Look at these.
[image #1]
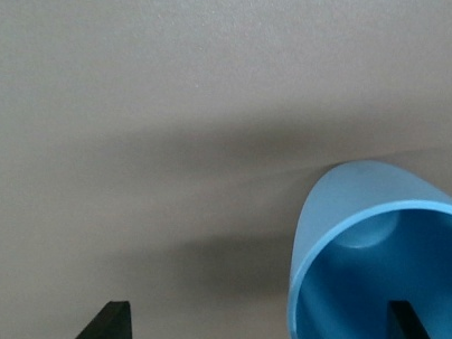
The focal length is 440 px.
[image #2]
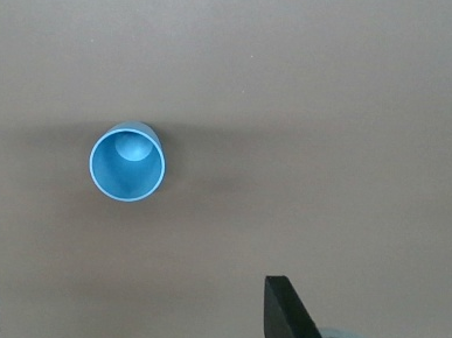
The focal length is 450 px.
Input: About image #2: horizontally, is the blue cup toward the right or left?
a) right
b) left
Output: b
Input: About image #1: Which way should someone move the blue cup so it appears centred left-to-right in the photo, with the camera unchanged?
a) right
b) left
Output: b
